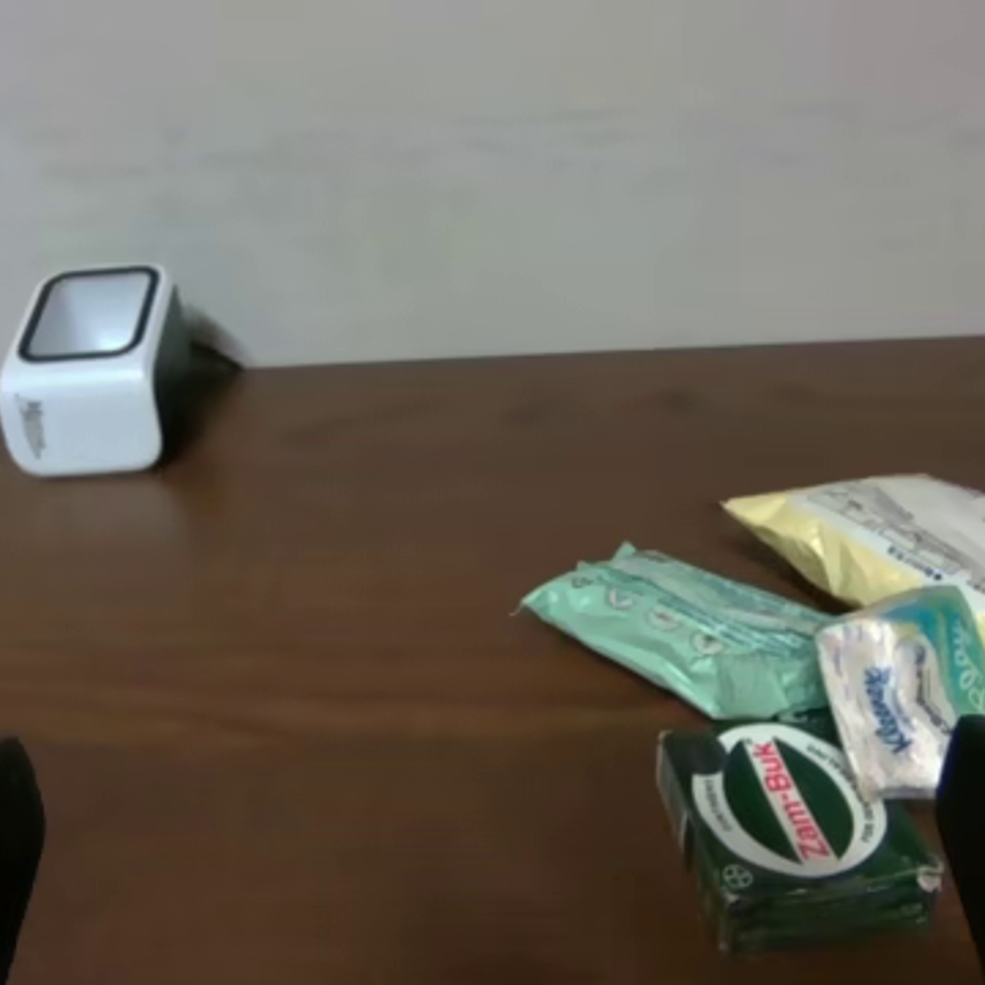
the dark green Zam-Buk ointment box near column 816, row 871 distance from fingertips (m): 0.189
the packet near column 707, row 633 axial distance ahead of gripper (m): 0.195
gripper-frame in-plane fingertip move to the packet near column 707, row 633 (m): right by 0.083, down by 0.107
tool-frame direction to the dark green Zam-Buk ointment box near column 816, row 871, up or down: down
